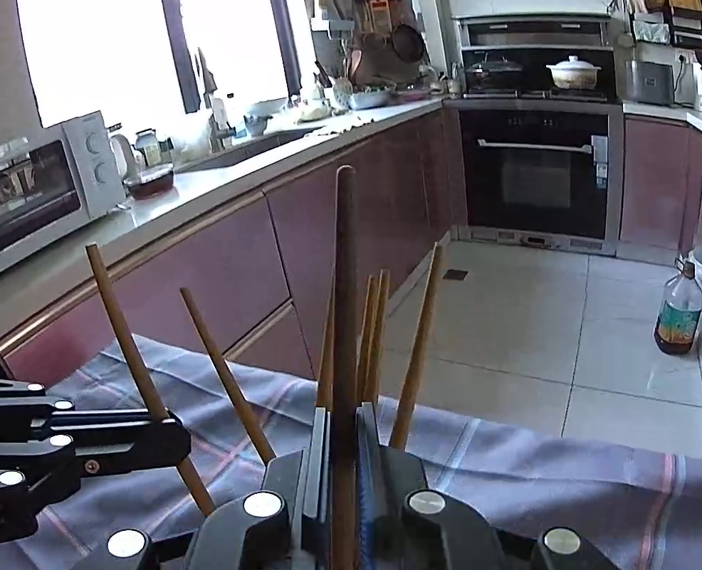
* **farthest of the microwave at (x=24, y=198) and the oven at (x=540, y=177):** The oven
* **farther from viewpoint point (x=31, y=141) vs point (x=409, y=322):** Point (x=409, y=322)
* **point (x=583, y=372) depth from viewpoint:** 135 cm
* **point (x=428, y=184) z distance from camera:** 204 cm
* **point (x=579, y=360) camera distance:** 140 cm
